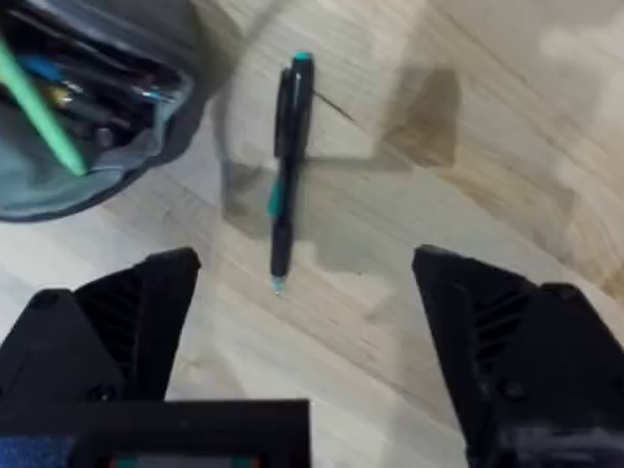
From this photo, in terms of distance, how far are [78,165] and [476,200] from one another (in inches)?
8.12

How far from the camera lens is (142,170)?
0.765ft

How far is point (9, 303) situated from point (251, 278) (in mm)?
190

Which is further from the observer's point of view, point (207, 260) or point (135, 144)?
point (207, 260)

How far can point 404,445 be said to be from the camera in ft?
1.136

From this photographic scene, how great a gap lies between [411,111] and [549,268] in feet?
0.390

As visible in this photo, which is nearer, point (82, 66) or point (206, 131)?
point (82, 66)

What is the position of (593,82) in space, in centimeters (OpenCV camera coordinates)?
(13.3, -7.2, 22.6)

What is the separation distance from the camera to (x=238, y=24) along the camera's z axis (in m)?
0.239

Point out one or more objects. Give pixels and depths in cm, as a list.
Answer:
- slim black pen (286,163): 25.9 cm
- light wooden tabletop (505,155): 24.7 cm

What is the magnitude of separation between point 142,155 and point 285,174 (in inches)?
2.97

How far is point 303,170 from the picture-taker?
10.49 inches

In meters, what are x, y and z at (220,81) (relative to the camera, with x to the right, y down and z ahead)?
(-0.049, -0.082, 0.253)

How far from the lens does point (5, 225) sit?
0.316m

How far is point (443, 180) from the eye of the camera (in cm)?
25.7

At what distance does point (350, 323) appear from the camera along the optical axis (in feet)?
1.006

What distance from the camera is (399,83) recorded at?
0.785ft

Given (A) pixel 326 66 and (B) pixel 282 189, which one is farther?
(B) pixel 282 189
